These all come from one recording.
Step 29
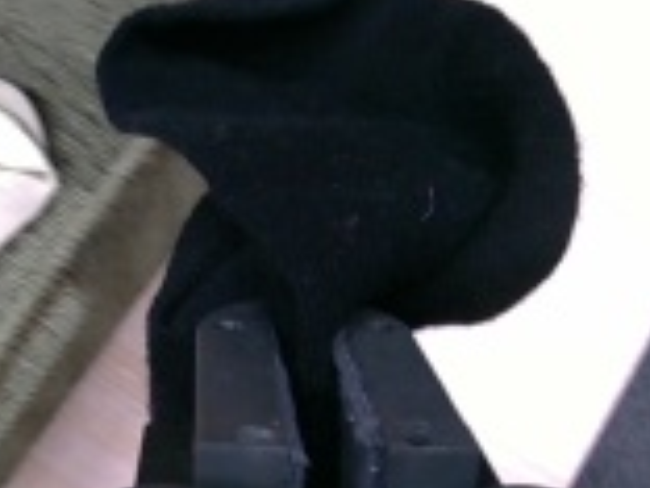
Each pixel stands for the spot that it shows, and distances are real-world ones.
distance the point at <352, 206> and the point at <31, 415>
roughly 22.4 centimetres
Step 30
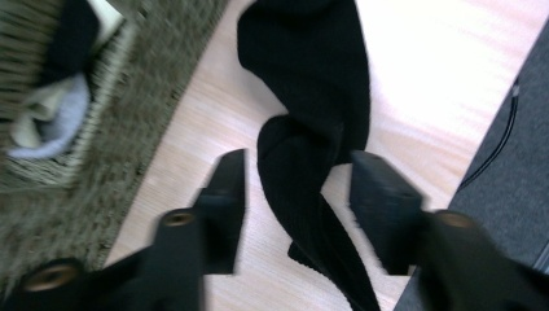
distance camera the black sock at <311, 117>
roughly 17.4 centimetres
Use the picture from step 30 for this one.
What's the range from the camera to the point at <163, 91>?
roughly 16.5 centimetres
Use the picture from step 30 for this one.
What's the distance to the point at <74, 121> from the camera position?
roughly 17.9 centimetres
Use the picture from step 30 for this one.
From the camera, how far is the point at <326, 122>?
roughly 17.2 centimetres
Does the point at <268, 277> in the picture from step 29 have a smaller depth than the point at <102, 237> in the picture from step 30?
yes
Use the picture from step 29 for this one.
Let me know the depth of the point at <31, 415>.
roughly 30.2 centimetres
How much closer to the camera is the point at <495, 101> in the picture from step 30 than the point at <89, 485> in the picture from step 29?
17.1 centimetres
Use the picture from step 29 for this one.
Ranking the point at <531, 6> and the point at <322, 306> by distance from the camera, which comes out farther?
the point at <531, 6>
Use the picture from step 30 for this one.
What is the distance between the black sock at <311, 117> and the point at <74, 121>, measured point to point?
roughly 15.1 centimetres
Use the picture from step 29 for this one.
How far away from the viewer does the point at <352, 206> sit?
roughly 11.5 centimetres
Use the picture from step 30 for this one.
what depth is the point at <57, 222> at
roughly 13.6 centimetres
